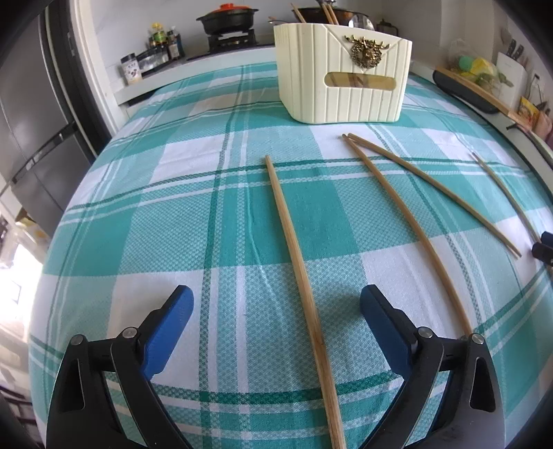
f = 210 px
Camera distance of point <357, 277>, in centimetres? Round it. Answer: 12 centimetres
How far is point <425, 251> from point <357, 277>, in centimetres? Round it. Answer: 6 centimetres
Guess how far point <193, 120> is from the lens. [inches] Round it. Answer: 11 inches
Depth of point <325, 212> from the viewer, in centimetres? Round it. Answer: 15 centimetres
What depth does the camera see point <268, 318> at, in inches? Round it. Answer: 4 inches
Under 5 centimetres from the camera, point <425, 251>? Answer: Nope
